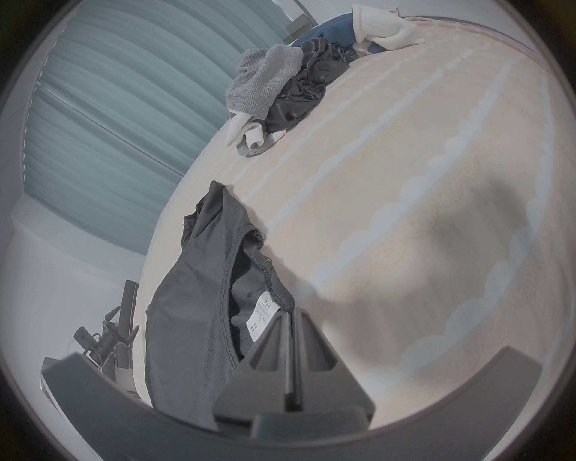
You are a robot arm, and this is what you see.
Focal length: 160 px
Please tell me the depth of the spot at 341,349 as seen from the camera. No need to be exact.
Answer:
approx. 8 cm
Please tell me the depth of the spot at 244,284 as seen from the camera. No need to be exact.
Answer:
approx. 12 cm
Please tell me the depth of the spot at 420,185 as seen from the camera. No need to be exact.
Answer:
approx. 8 cm
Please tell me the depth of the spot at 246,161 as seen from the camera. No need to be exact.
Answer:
approx. 28 cm
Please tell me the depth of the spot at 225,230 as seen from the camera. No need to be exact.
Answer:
approx. 18 cm
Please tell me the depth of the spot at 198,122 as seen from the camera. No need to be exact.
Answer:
approx. 107 cm
